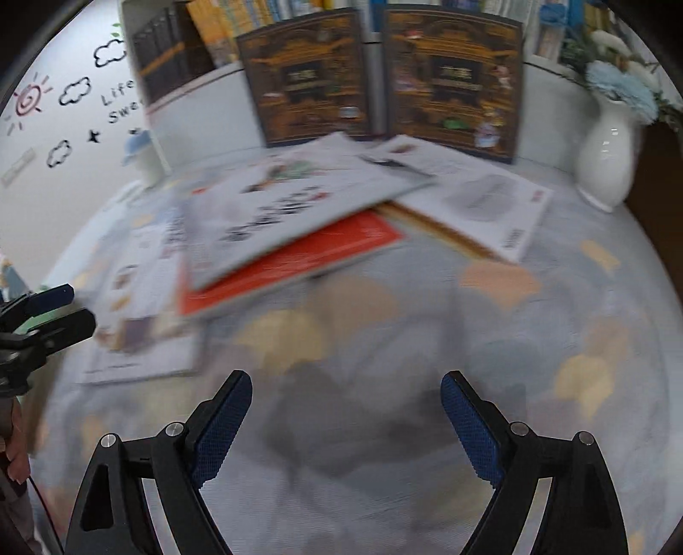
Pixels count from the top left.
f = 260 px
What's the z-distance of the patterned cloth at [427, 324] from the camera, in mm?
Approximately 144 millimetres.
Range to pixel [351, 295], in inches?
I'd say 6.5 inches.
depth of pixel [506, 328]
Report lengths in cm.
Looks like 13.4 centimetres.
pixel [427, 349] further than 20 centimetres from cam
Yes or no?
no
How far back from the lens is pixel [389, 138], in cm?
It's about 33.1 centimetres away.
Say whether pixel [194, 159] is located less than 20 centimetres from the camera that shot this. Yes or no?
no
